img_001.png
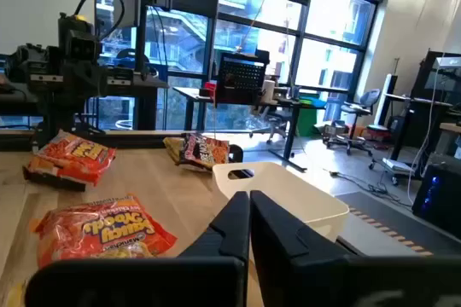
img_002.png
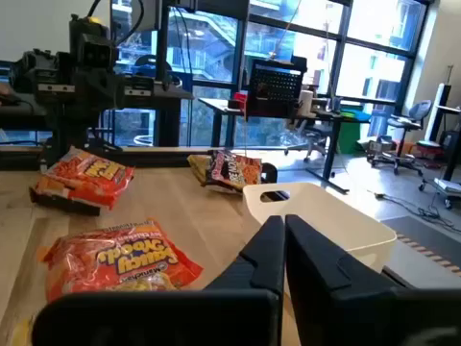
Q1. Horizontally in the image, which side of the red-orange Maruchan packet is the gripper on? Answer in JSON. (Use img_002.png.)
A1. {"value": "right"}

